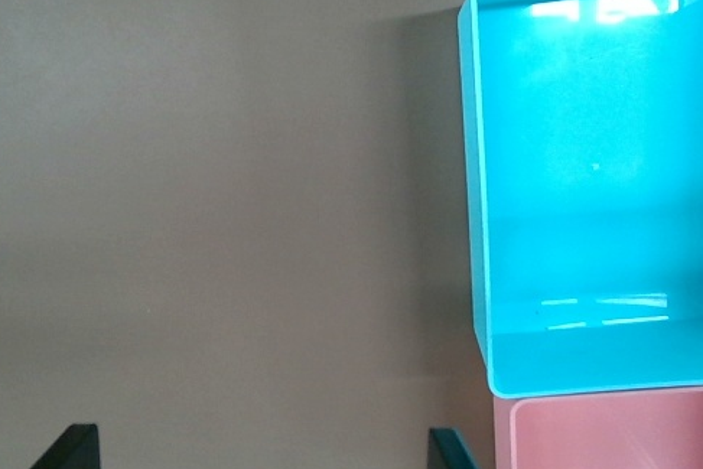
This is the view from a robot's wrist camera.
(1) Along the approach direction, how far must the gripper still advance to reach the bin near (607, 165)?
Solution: 33.2 centimetres
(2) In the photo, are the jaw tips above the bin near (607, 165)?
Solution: No
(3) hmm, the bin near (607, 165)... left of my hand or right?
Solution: Right
